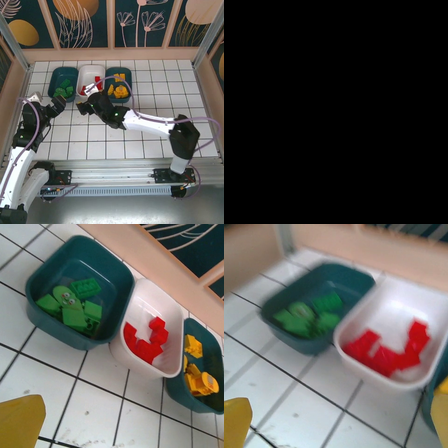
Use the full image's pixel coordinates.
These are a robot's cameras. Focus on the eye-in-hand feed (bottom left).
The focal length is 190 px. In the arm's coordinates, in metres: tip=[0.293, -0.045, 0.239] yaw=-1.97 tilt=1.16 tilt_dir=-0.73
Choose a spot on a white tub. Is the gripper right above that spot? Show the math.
White tub: at (124, 360)
Going straight down, the gripper lands at: (32, 438)
Error right in the picture ≈ 0.125 m
Error up in the picture ≈ 0.143 m
Picture right, in the arm's axes = (cos(yaw), sin(yaw)) = (cos(-1.97), sin(-1.97)) = (-0.389, -0.921)
Picture up, in the arm's axes = (-sin(yaw), cos(yaw)) = (0.921, -0.389)
Move = error right · picture right + error up · picture up = 0.125 · (-0.389, -0.921) + 0.143 · (0.921, -0.389) = (0.083, -0.171) m
New position = tip + move = (0.293, -0.045) + (0.083, -0.171) = (0.376, -0.216) m
Length of the move = √(0.083² + (-0.171)²) = 0.190 m
Lined up (within 0.02 m)? 0.190 ≥ 0.02, so no
